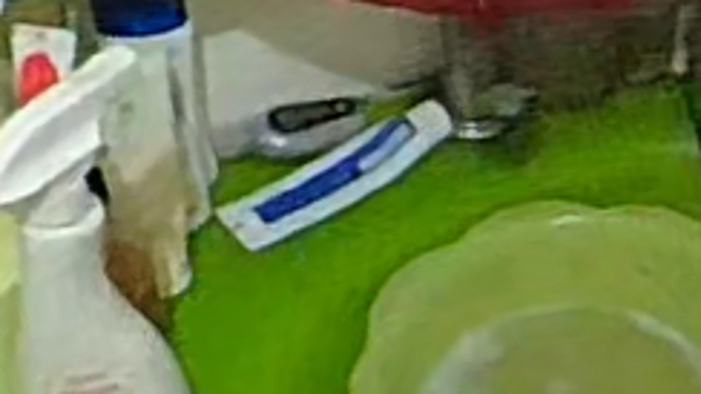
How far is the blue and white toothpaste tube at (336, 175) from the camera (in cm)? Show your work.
Edges: (232, 236), (452, 118)
True span: about 16.3 cm
Apparent span = sqrt((452 - 232)^2 + (236 - 118)^2) = 250 px
Focal length: about 1620 px
Depth = focal length * true span / apparent span = 1620 * 16.3 / 250 = 105.6 cm
